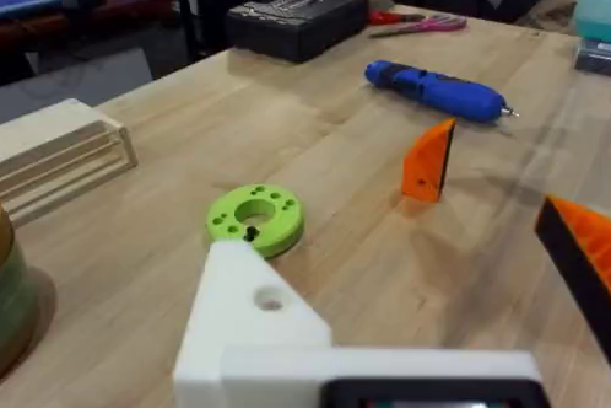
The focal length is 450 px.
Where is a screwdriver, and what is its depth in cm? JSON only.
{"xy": [464, 98], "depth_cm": 56.2}
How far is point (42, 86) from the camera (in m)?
1.349
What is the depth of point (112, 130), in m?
0.480
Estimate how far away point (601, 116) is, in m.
0.593
